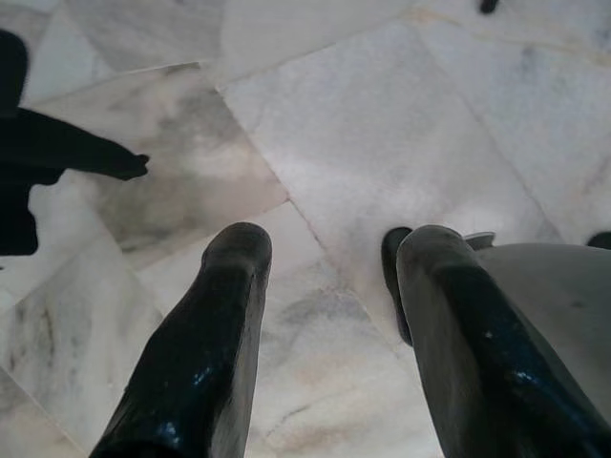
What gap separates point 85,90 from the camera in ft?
2.199

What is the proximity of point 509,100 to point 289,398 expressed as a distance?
594 millimetres

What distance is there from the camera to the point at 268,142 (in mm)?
630

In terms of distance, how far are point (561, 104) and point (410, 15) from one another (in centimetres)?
27.2

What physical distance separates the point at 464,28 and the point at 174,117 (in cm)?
49.3

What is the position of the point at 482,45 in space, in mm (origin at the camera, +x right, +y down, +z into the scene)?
(274, -293, 590)

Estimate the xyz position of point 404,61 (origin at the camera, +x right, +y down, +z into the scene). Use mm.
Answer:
(154, -272, 602)

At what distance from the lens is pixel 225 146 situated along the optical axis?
639mm

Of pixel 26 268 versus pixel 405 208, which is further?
pixel 26 268

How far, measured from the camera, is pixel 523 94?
1.920ft

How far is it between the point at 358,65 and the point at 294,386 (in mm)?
537

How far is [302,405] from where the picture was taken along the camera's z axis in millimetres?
637

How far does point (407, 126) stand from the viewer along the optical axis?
605 millimetres

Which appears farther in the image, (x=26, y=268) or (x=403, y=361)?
(x=26, y=268)

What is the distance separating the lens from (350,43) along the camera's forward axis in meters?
0.610

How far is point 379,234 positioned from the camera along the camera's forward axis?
61.3cm

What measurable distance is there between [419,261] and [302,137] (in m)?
0.560

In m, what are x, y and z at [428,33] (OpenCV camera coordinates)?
(0.191, -0.315, 0.598)

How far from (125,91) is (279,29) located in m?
0.287

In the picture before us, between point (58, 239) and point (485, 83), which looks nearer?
point (485, 83)

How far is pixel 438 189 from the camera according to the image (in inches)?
23.72
